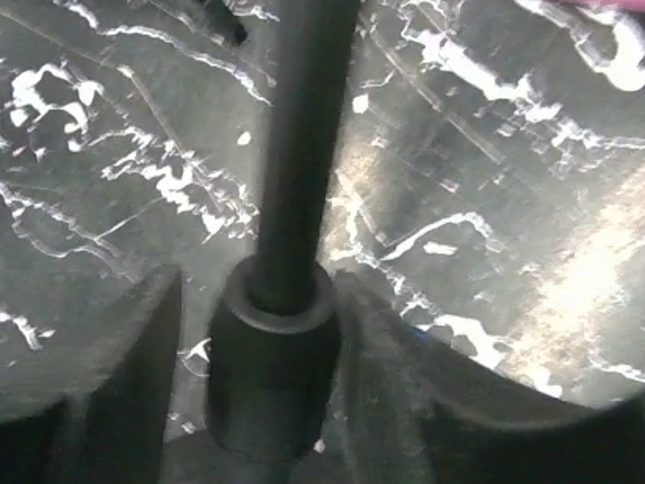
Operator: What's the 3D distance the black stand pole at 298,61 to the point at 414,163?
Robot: 0.161 m.
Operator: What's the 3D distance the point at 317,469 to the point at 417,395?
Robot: 0.182 m.
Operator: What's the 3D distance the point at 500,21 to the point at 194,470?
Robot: 0.214 m.
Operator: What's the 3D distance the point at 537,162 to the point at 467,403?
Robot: 0.186 m.
